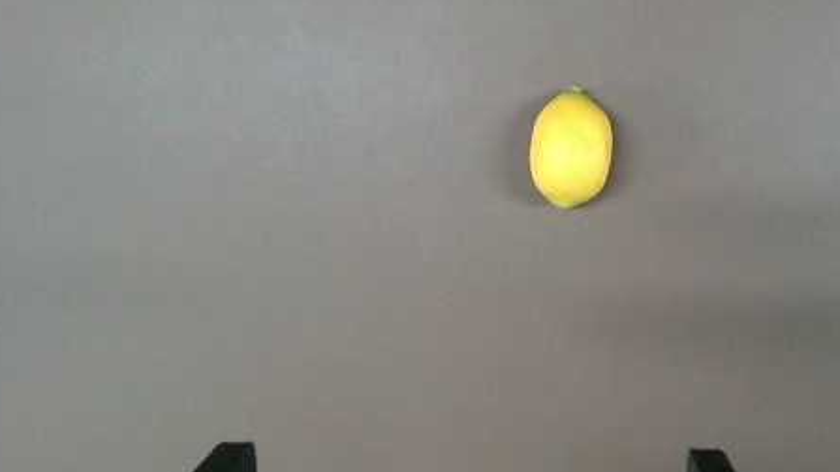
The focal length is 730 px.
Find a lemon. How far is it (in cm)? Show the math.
Location: (574, 130)
Edges: (571, 91), (571, 207)
Span in the image = 207 − 91 = 116 px
Actual span ≈ 8.9 cm
Depth = focal length × actual span / span in the image = 730 × 8.9 / 116 = 56.0 cm
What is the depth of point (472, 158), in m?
0.602
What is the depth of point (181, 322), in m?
0.623
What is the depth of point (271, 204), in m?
0.611
